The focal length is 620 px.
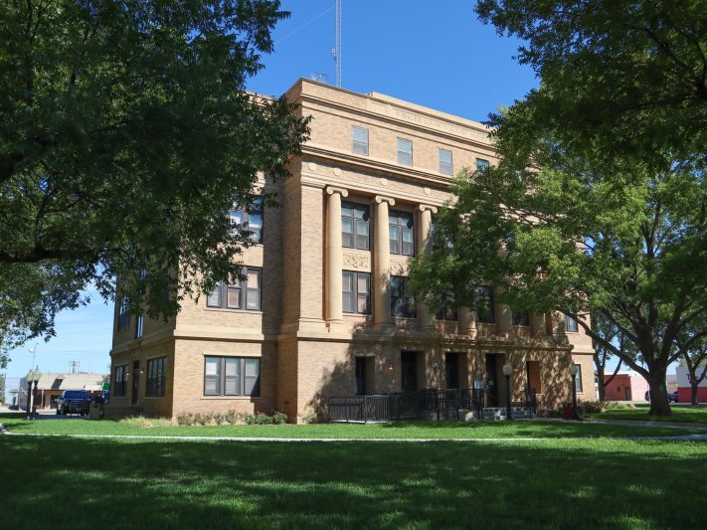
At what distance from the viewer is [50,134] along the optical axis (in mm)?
8976

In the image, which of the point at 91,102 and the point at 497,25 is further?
the point at 497,25

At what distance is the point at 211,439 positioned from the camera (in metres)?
17.6

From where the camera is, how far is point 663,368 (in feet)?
91.8

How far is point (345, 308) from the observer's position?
29.9 m

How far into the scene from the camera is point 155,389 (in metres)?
29.7

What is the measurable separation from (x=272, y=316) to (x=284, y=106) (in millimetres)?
17055

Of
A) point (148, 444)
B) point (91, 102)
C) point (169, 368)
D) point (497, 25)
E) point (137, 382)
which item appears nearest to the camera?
point (91, 102)

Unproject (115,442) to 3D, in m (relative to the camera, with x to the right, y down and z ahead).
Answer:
(-5.89, 4.41, 15.50)

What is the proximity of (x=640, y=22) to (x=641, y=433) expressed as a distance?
45.6ft

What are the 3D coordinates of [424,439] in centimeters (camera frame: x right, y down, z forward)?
(190, 468, 1677)

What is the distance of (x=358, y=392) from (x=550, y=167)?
13.6 m

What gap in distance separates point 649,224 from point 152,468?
80.4ft

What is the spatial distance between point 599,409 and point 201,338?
23.8 m

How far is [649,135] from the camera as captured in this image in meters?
9.55

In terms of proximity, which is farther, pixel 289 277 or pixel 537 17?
pixel 289 277

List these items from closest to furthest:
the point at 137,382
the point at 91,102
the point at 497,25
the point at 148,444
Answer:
the point at 91,102, the point at 497,25, the point at 148,444, the point at 137,382

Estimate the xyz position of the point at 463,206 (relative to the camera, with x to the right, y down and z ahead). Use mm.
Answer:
(5181, -2753, 29205)

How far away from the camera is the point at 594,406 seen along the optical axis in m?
36.7

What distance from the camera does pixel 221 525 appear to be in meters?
6.15

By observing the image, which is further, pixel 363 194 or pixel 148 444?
pixel 363 194

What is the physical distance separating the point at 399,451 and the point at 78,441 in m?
8.35

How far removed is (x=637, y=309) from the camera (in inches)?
1088
